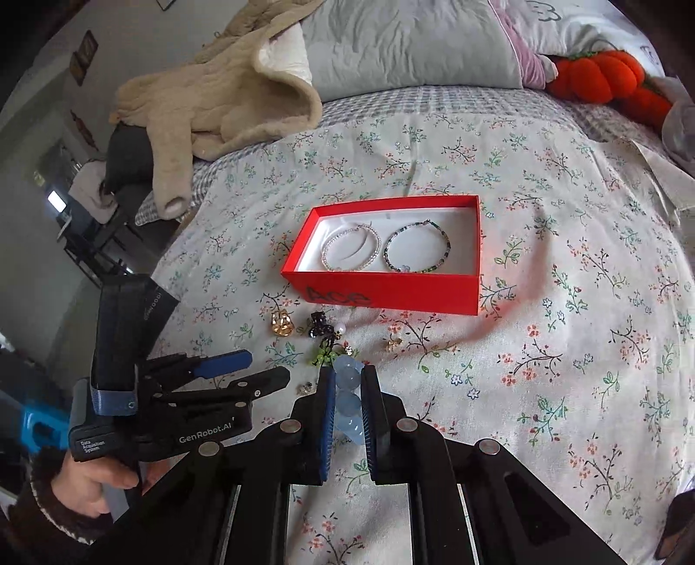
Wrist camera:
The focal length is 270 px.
[INFO] measured depth of point [336, 515]: 16 centimetres.
[INFO] estimated 3D distance, point [511, 213] to point [483, 240]: 6 centimetres.
[INFO] range point [385, 453] to point [498, 98]: 67 centimetres.
[INFO] camera distance difference point [511, 213] vs point [435, 340]: 4 centimetres.
[INFO] distance camera to point [498, 98]: 38 centimetres.
[INFO] point [422, 443] vs point [483, 240] nearer: Point [422, 443].
[INFO] point [385, 453] camera distance: 7 centimetres.
